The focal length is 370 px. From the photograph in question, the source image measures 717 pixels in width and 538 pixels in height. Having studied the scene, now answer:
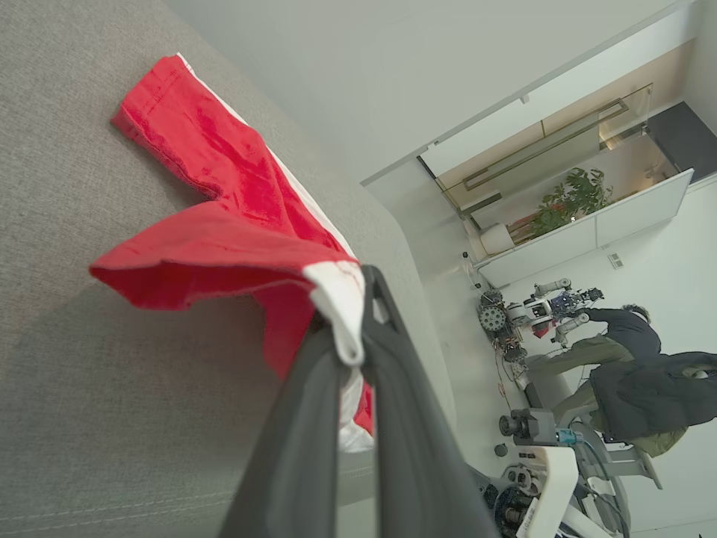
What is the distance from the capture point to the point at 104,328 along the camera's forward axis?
0.630 ft

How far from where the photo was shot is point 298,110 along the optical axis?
0.797m

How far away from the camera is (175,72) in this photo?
0.277m

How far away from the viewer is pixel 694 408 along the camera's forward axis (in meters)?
1.458

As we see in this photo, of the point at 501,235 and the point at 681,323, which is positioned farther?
the point at 501,235

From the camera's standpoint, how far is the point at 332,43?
68.9 cm

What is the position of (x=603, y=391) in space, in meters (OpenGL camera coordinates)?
(1.122, -0.564, -1.699)

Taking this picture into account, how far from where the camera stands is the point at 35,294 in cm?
16.8

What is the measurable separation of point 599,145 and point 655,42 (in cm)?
91.3

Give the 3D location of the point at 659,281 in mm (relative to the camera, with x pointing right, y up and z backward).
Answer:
(2395, -98, -2924)

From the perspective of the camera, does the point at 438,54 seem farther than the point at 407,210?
No

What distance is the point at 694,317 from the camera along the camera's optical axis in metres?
2.772

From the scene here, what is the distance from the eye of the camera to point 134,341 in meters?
0.204

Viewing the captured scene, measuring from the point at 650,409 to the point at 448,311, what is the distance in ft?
3.486

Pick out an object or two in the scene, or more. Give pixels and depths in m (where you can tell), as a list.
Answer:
- person [644,373]: 1.616 m
- white cloth [341,314]

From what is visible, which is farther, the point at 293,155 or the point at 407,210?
the point at 407,210

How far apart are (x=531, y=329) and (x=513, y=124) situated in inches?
67.40

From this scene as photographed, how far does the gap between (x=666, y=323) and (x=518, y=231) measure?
1.520 metres
